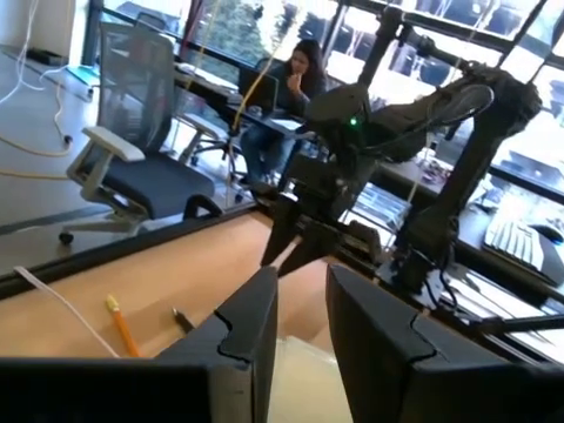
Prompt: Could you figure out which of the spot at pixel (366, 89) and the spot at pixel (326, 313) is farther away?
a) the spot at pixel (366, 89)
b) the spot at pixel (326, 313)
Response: b

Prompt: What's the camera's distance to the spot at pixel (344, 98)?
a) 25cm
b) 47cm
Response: b

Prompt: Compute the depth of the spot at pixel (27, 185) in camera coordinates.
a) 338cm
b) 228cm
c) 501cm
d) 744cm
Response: b

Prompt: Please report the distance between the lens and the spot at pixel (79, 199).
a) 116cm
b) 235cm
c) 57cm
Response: b

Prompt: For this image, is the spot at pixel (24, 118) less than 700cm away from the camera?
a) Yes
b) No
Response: a

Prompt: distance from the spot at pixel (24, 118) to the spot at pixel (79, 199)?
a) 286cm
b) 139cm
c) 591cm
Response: b

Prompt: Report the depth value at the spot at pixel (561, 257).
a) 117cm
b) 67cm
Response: a

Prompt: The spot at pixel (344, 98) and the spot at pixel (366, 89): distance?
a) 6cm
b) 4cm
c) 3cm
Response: c

